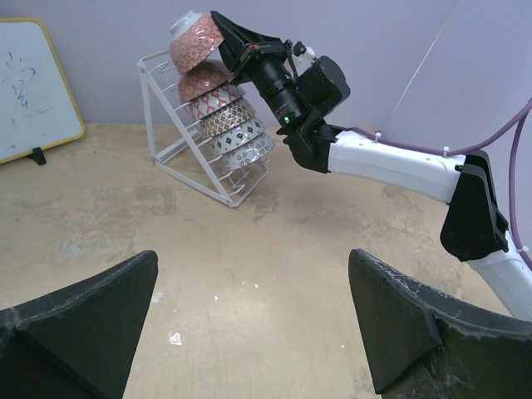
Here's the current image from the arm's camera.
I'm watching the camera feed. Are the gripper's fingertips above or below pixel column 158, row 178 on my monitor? Below
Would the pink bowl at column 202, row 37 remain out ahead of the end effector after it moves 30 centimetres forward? Yes
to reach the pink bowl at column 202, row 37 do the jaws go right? No
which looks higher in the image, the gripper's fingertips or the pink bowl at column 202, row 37 The pink bowl at column 202, row 37
